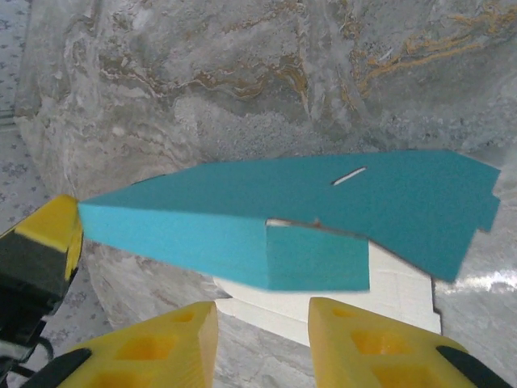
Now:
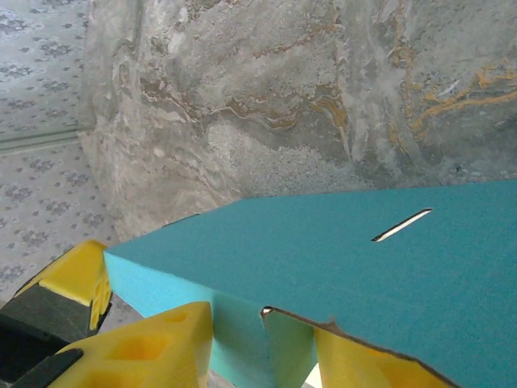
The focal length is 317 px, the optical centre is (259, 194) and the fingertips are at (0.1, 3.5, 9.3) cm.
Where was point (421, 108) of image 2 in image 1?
[366, 71]
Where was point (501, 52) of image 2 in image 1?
[421, 26]
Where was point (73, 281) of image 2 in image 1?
[49, 229]
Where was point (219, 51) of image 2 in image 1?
[188, 27]
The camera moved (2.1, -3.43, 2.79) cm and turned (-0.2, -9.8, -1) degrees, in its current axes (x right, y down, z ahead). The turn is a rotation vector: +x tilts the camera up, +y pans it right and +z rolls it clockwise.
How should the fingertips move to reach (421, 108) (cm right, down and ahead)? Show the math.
In image 1: (366, 71)
Lens distortion: small
With the camera's turn undone = (366, 71) rotated by (0.2, 9.8, 1) degrees = (433, 63)
Disparity in y = 63 − 108 = -45 px
Pixels from centre = 63 − 194 = -131 px
Depth = (focal length × move down − pixels from centre × move ahead) / disparity = (317 × (-3.43) − (-131) × 2.79) / (-45) = (-1087.31 − (-365.49)) / (-45) = -721.82 / (-45) = 16.0 cm
Right of the camera = (x − centre x) × depth / focal length = (421 − 259) × 16.0 / 317 = 8.2 cm
Down from the camera = (y − centre y) × depth / focal length = (108 − 194) × 16.0 / 317 = -4.3 cm
Offset = (right, down, depth) − fingertips = (8.2, -4.3, 16.0) − (0.1, 3.5, 9.3) = (8.1, -7.8, 6.7) cm
Between the fingers? no
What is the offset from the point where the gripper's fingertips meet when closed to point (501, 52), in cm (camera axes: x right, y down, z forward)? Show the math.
In image 1: (421, 26)
Lens distortion: small
With the camera's turn undone = (421, 26) rotated by (0.2, 9.8, 1) degrees = (501, 9)
Disparity in y = 9 − 52 = -43 px
Pixels from centre = 9 − 194 = -185 px
Depth = (focal length × move down − pixels from centre × move ahead) / disparity = (317 × (-3.43) − (-185) × 2.79) / (-43) = (-1087.31 − (-516.15)) / (-43) = -571.16 / (-43) = 13.3 cm
Right of the camera ≈ 10.3 cm
Down from the camera ≈ -6.0 cm
Offset = (right, down, depth) − fingertips = (10.3, -6.0, 13.3) − (0.1, 3.5, 9.3) = (10.2, -9.5, 4.0) cm
Between the fingers? no
